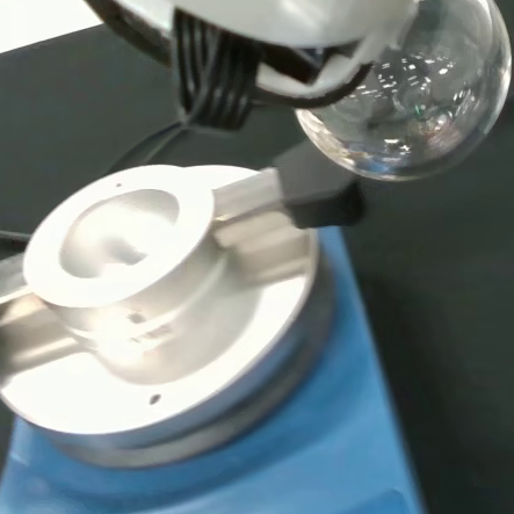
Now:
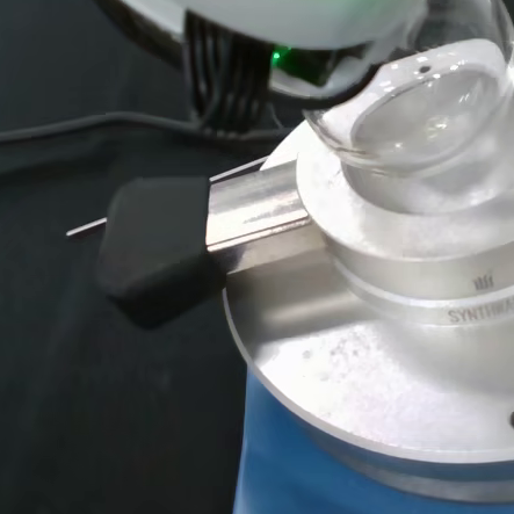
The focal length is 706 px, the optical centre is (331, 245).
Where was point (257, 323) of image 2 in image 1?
[6, 362]
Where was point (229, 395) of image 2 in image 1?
hidden
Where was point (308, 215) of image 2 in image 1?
[32, 284]
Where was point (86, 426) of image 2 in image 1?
out of view
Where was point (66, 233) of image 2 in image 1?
out of view
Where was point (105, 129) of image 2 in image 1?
out of view
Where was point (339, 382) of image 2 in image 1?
[53, 393]
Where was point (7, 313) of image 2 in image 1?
out of view
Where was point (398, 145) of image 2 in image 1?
moved
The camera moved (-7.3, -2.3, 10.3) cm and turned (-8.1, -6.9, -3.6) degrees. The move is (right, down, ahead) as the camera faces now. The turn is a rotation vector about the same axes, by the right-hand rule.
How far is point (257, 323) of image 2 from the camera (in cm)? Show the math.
Same point in image 1: (6, 362)
Lens distortion: small
With the camera's turn undone = (6, 362) rotated by (8.1, 6.9, 3.6) degrees = (104, 241)
Shift in x = 104 - 257 = -153 px
Pixels from centre = 104 - 331 = -227 px
Depth = (focal length * move right - pixels from centre * move ahead) / shift = (706 * (-7.3) - (-227) * 10.3) / (-153) = (-5153.8 - (-2338.1)) / (-153) = -2815.7 / (-153) = 18.4 cm
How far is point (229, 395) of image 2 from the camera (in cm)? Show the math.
Same point in image 1: hidden, so can't triangulate
Estimated depth ≈ 29.3 cm
